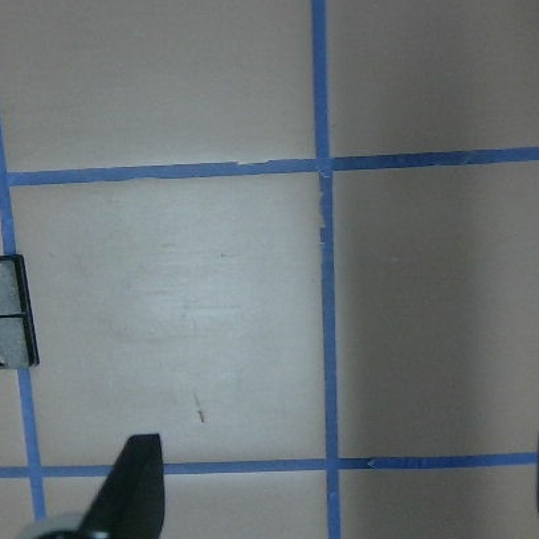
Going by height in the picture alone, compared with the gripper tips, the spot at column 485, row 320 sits higher.
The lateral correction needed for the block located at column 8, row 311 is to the left.
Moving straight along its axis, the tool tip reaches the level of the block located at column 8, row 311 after 12 in.
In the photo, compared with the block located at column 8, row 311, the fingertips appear lower.
